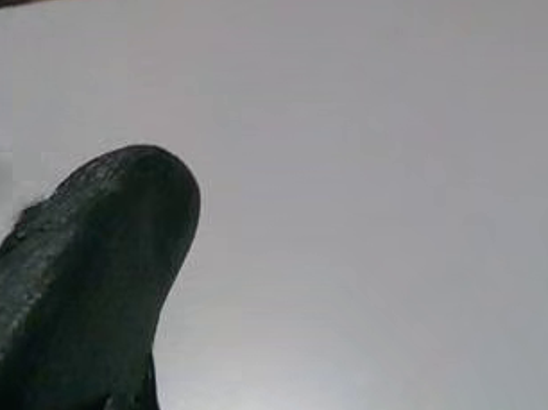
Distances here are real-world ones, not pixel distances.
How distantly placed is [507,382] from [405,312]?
0.162ft

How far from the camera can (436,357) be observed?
25.9cm

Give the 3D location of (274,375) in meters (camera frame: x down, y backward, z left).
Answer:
(0.059, -0.265, -0.001)

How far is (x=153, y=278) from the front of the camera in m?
0.093

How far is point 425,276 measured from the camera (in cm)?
29.5

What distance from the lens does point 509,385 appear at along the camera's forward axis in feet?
0.794

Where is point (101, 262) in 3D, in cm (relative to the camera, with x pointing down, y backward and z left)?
(0.6, -7.6, 1.7)

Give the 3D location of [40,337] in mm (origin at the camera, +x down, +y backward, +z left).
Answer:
(11, -66, 19)

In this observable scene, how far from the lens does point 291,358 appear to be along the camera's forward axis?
270mm

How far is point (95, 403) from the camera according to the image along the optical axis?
0.075 m

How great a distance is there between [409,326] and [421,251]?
1.75 inches

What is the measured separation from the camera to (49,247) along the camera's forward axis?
7.4 cm

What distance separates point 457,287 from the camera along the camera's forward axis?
0.286 metres

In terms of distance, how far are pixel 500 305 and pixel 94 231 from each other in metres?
0.225

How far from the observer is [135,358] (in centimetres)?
8.6
